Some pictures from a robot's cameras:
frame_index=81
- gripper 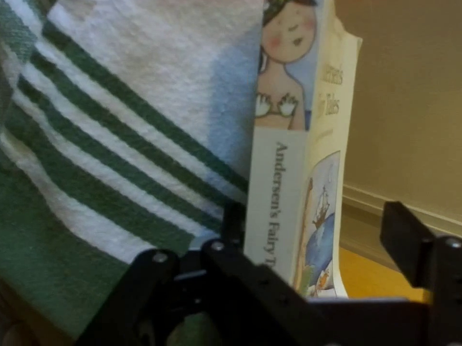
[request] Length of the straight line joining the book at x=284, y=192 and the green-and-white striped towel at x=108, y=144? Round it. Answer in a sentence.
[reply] The book at x=284, y=192 and the green-and-white striped towel at x=108, y=144 sit about 0.07 m from each other.
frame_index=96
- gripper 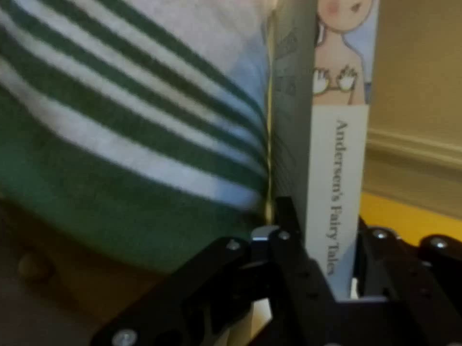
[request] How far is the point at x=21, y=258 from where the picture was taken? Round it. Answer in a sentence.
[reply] From the lens, the point at x=21, y=258 is about 0.24 m away.
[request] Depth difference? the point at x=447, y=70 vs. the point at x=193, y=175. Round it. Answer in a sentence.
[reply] The depth gap between the point at x=193, y=175 and the farther point at x=447, y=70 is 0.89 m.
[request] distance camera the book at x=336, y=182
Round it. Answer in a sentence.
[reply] From where the picture was taken, the book at x=336, y=182 is about 0.11 m away.
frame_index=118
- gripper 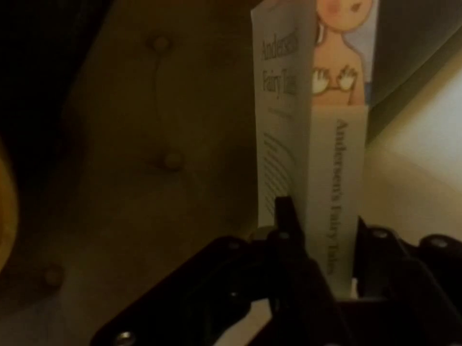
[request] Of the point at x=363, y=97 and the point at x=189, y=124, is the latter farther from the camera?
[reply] Yes.
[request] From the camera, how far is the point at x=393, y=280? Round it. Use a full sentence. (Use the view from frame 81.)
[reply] The camera's distance to the point at x=393, y=280 comes out to 1.36 m.
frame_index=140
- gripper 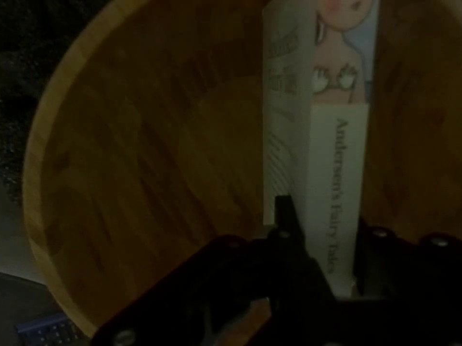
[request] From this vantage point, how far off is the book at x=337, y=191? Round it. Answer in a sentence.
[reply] In this image, the depth of the book at x=337, y=191 is roughly 0.12 m.
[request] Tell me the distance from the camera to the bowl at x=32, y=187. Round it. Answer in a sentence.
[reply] The bowl at x=32, y=187 appears at a camera distance of 0.18 m.
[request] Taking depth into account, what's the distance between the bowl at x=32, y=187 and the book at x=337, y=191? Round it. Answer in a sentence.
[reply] The actual distance between the bowl at x=32, y=187 and the book at x=337, y=191 is close to 0.15 m.
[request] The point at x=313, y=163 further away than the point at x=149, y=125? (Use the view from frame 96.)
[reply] No.
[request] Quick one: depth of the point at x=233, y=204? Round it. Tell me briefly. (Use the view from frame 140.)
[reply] The point at x=233, y=204 is at a depth of 0.34 m.
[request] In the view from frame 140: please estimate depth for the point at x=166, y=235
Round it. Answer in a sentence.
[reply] The camera sees the point at x=166, y=235 at a depth of 0.31 m.
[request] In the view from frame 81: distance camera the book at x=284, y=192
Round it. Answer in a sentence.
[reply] Measured from the camera, the book at x=284, y=192 is 0.12 m away.
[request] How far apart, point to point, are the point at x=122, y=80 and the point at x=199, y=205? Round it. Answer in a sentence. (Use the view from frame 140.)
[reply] In the real scene, the point at x=122, y=80 and the point at x=199, y=205 are separated by 0.16 m, point to point.
